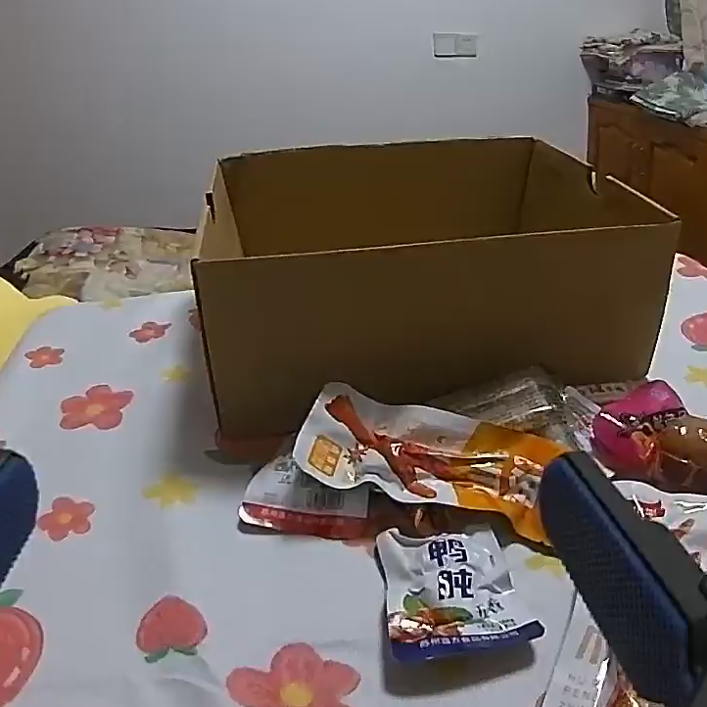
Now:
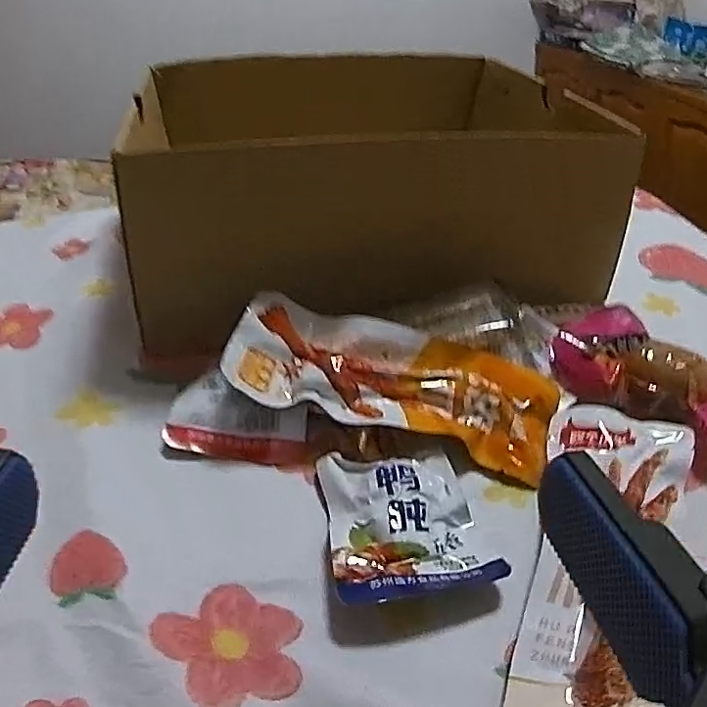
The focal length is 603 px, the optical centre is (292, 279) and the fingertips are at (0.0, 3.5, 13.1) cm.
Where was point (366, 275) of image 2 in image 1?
[423, 360]
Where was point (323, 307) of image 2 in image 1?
[384, 397]
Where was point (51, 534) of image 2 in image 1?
[140, 600]
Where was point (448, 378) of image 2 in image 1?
[496, 460]
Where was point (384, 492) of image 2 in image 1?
[435, 563]
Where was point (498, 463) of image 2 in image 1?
[539, 536]
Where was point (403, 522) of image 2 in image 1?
[450, 590]
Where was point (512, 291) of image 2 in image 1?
[558, 375]
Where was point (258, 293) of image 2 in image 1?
[326, 385]
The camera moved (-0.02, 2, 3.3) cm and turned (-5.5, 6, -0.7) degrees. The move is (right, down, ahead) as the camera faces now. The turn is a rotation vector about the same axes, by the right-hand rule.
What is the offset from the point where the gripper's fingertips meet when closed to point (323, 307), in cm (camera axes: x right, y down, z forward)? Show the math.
Match in image 1: (384, 397)
Lens distortion: too large to triangulate
Estimated depth ≈ 33.5 cm
Right of the camera = (x − centre x) × depth / focal length = (323 − 292) × 33.5 / 603 = 1.7 cm
Down from the camera = (y − centre y) × depth / focal length = (307 − 279) × 33.5 / 603 = 1.6 cm
Offset = (right, down, depth) − fingertips = (1.7, 1.6, 33.5) − (0.0, 3.5, 13.1) = (1.7, -1.9, 20.4) cm
If I closed now, would that point be between the fingertips? no
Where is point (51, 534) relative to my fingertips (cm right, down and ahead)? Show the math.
Match in image 1: (140, 600)
Lens distortion: too large to triangulate
Estimated depth ≈ 22.6 cm
Right of the camera ≈ -10.3 cm
Down from the camera ≈ 10.9 cm
Offset = (right, down, depth) − fingertips = (-10.3, 10.9, 22.6) − (0.0, 3.5, 13.1) = (-10.3, 7.4, 9.5) cm
If I closed now, would that point be between the fingertips? no
